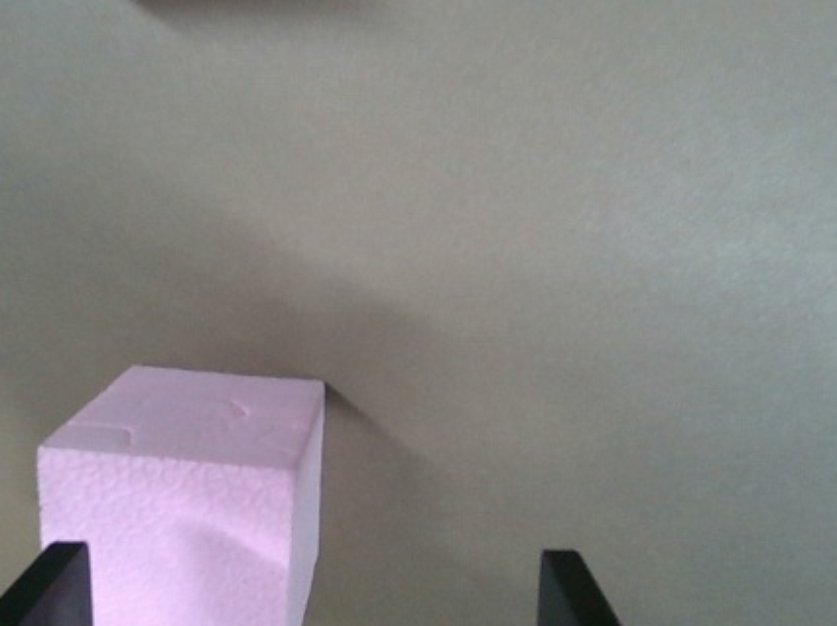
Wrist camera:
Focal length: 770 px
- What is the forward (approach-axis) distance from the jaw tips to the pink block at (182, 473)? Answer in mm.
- 9 millimetres
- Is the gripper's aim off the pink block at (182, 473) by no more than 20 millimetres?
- No
